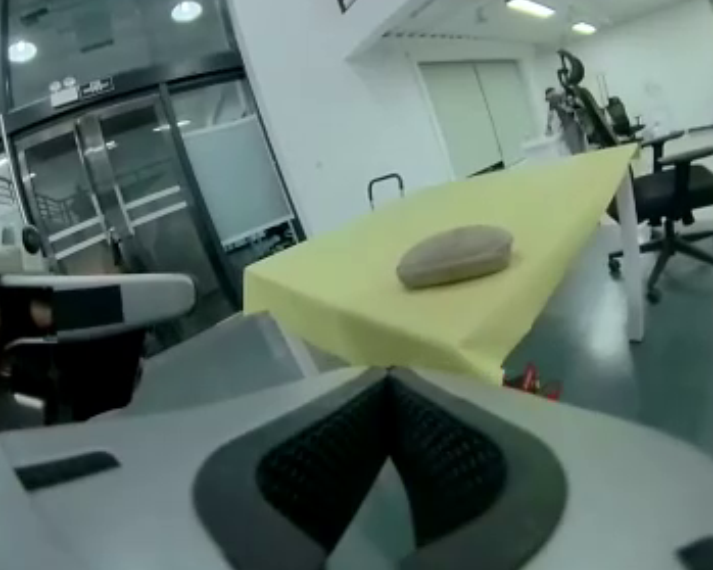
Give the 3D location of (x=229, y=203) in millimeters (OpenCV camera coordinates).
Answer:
(-1425, -867, 3254)

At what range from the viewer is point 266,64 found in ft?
9.135

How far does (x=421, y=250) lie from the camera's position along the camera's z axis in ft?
1.391

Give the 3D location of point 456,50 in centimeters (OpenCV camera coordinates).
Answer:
(162.9, -386.2, 400.2)

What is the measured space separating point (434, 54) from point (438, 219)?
4612 mm

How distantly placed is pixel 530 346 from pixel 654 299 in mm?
642

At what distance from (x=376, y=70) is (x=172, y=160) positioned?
9.006ft

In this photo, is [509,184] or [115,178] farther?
[115,178]

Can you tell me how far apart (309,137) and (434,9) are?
7.504 feet

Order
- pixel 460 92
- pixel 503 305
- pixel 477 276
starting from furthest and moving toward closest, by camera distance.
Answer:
pixel 460 92
pixel 477 276
pixel 503 305

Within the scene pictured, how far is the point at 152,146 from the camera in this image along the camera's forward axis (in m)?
2.722

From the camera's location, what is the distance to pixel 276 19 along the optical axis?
2.698m

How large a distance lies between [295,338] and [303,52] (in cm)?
336.9

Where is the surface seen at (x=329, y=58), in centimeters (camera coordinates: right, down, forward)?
(-38.0, -269.6, 308.6)

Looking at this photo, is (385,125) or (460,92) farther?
(460,92)

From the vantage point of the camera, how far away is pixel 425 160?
3.967 metres

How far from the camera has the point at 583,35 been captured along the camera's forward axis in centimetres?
372.1

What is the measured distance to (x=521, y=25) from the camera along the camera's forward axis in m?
3.619

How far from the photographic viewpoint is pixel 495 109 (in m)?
4.802

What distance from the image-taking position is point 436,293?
394 millimetres

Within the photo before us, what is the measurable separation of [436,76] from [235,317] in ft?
14.817

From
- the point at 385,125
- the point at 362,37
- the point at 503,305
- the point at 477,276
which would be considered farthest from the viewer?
the point at 385,125
